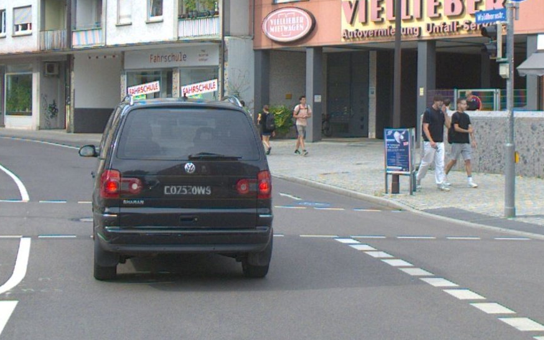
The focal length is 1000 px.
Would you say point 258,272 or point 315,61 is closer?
point 258,272

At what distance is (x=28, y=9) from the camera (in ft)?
176

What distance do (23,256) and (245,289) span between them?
3316 mm

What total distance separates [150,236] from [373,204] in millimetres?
11069

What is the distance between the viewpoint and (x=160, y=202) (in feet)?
29.1

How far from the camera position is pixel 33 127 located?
53.0m

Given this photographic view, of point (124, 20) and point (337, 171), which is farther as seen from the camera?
point (124, 20)

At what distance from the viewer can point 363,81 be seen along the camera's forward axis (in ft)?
150

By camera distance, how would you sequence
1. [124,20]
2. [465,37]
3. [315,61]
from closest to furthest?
1. [465,37]
2. [315,61]
3. [124,20]

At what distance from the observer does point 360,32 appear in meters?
36.6

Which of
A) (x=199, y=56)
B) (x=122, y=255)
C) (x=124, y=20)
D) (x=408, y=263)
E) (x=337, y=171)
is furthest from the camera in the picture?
(x=124, y=20)

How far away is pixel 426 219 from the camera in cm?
1703

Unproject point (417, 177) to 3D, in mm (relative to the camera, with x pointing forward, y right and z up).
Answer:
(20956, 3013, -147)

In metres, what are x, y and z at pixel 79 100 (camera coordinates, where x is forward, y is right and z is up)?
(49.94, -9.66, 3.29)

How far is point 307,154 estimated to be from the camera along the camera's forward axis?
109 ft

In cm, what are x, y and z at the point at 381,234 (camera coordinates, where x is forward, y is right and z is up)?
(1432, 153, -86)

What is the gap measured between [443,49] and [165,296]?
3267cm

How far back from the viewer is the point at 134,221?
888 cm

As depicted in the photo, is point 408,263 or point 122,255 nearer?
point 122,255

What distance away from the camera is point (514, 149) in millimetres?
23428

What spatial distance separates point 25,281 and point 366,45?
97.4ft

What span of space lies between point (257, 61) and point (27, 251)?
97.6 feet

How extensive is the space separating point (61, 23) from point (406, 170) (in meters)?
36.1
